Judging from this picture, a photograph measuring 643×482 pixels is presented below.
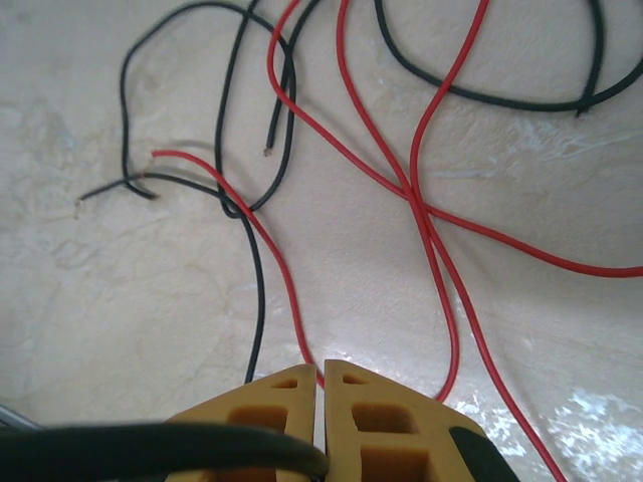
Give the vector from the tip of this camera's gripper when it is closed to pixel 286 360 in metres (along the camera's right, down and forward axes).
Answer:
(-0.017, 0.029, 0.108)

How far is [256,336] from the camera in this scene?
0.683 ft

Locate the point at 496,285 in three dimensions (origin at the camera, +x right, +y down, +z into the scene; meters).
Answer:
(0.071, 0.019, 0.158)

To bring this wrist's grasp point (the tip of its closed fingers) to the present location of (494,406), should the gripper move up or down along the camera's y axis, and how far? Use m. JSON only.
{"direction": "down", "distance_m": 0.035}

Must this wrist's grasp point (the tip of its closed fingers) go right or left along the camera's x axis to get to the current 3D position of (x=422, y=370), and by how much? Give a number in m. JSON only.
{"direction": "right", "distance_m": 0.045}

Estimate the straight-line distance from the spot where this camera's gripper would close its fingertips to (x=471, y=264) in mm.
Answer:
95

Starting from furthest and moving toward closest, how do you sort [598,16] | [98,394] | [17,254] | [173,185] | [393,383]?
[17,254]
[98,394]
[173,185]
[598,16]
[393,383]

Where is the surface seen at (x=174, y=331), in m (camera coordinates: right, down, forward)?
(-0.086, 0.055, 0.234)

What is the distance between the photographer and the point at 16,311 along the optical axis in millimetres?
305

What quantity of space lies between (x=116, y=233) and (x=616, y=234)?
0.860 ft

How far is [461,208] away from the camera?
6.42 inches

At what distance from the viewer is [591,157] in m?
0.143

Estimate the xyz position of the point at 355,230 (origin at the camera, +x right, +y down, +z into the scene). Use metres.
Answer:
(0.017, -0.004, 0.183)

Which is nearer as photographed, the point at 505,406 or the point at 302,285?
the point at 505,406

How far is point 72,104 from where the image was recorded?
0.266 meters

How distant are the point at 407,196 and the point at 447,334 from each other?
6.1 centimetres

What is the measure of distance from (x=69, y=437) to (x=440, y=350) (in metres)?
0.158

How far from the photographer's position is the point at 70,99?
266 mm

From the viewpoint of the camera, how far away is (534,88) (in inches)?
5.90

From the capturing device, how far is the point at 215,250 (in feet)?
0.717

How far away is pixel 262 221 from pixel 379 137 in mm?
73

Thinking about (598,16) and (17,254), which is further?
(17,254)

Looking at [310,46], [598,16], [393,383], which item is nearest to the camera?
[393,383]

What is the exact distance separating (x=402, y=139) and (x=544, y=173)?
0.188 ft

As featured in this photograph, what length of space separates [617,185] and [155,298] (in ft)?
0.774

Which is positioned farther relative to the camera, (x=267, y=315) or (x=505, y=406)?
(x=267, y=315)

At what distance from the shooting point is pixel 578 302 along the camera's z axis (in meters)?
0.147
